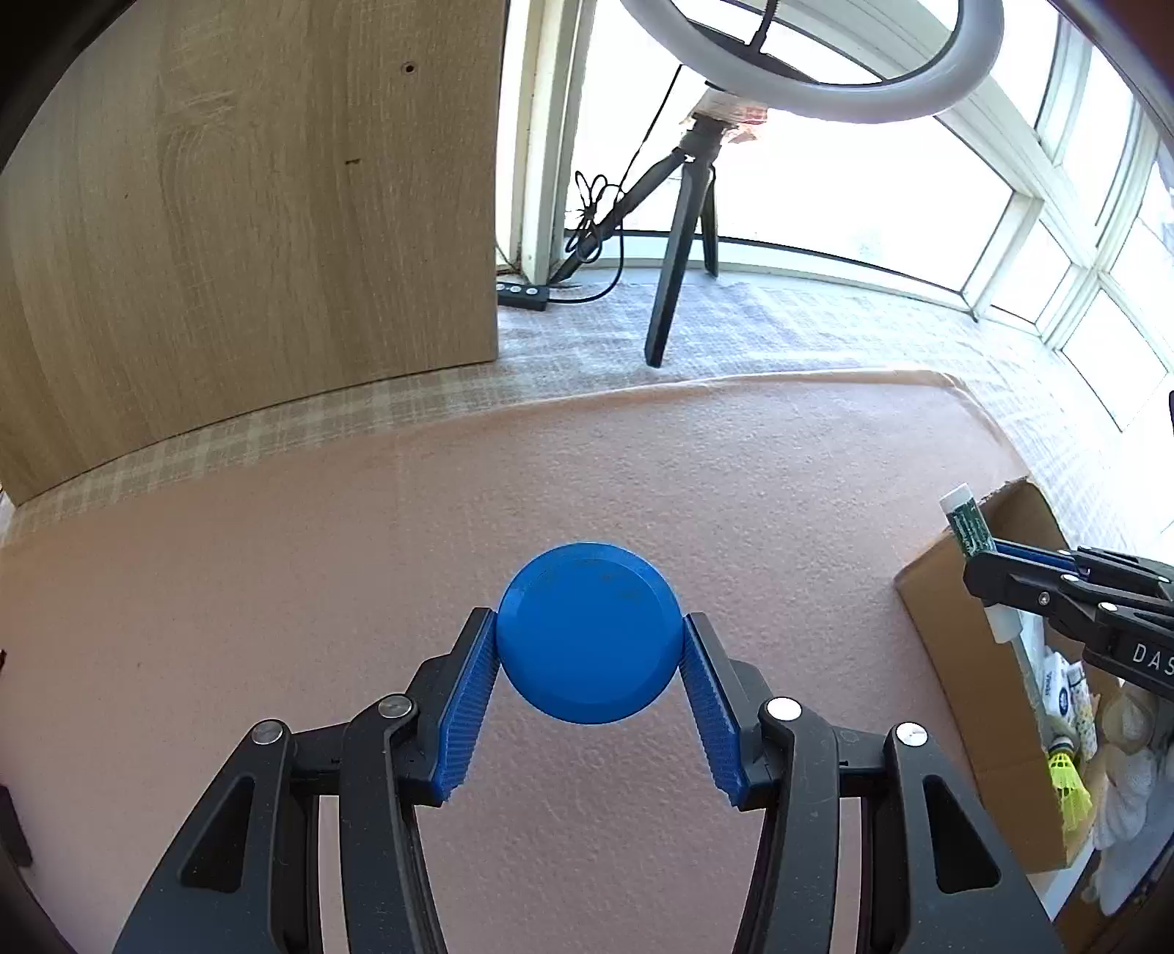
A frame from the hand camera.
estimated width of the blue round cap seen at (588, 621) - 1.9 inches
